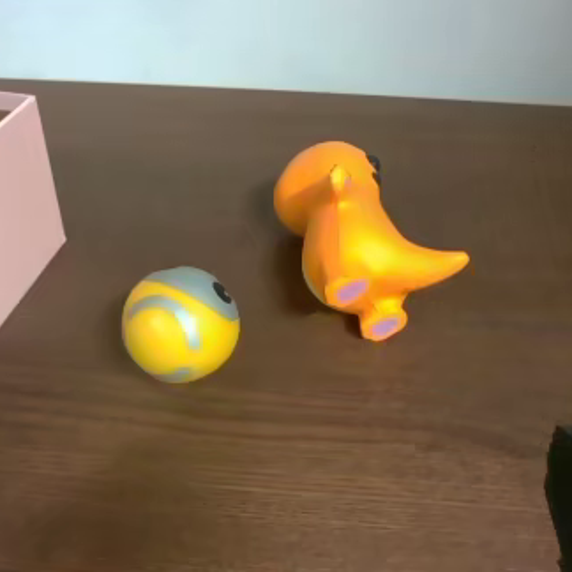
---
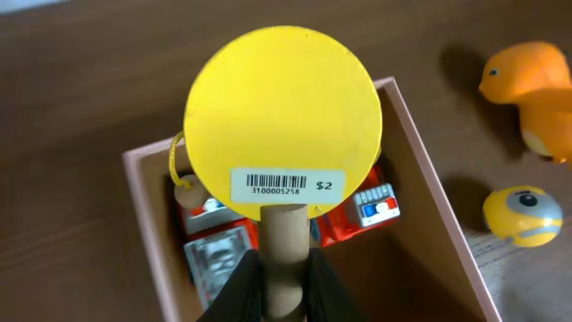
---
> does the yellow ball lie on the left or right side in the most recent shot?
right
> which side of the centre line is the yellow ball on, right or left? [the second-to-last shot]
left
